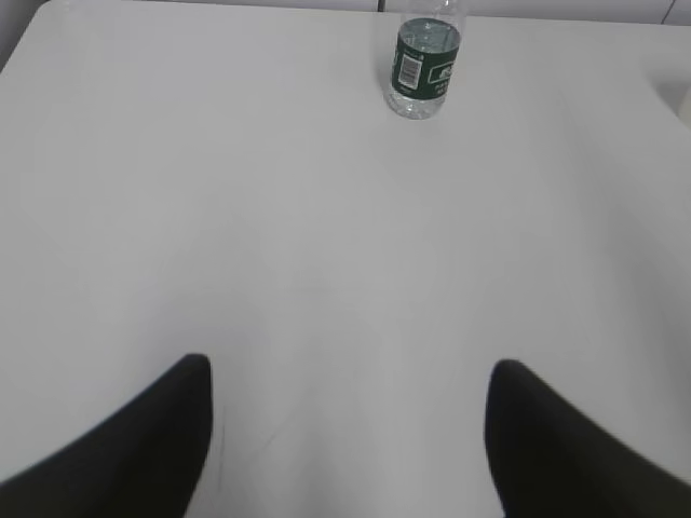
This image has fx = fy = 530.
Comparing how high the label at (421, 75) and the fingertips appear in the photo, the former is higher.
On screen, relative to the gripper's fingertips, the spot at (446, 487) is lower.
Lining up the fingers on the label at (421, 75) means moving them 6.8 centimeters to the right and 3.9 centimeters up.
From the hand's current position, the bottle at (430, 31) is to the right.
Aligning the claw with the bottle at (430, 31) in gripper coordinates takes 7.1 centimeters to the right and 7.7 centimeters up.
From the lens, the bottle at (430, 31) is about 48.2 centimeters away.
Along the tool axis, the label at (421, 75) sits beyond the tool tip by 43.2 centimeters.
